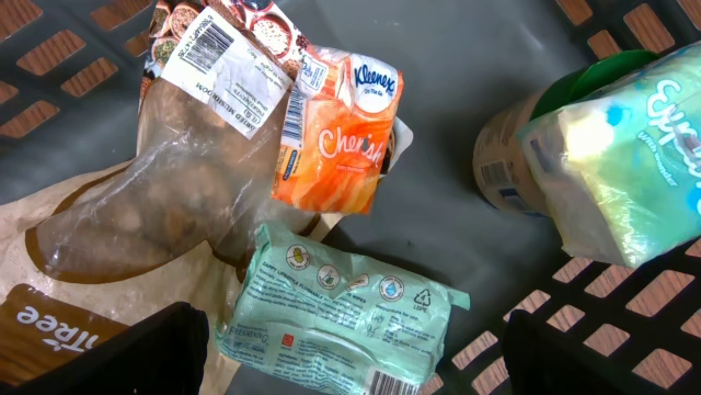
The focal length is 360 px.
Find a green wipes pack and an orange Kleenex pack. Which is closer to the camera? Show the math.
Green wipes pack: at (336, 327), depth ≈ 17.8 cm
Orange Kleenex pack: at (346, 92), depth ≈ 15.6 cm
Depths: 15.6 < 17.8
Closer to the camera: orange Kleenex pack
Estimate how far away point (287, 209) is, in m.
0.193
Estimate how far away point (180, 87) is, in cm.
14.8
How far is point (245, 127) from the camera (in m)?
0.160
